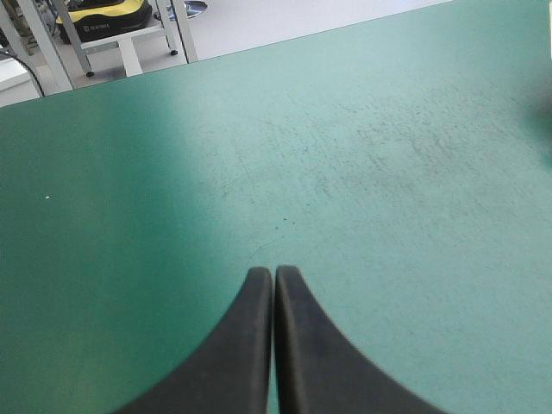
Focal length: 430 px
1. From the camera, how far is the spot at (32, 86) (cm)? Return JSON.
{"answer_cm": 138.5}
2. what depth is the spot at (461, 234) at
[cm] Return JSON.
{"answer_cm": 36.8}
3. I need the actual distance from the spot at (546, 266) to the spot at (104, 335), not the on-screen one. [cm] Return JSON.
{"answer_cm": 34.9}
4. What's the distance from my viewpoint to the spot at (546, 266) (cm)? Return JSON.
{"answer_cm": 33.3}
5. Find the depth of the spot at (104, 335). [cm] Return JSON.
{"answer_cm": 34.2}
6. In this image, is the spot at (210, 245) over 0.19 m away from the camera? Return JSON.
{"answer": true}
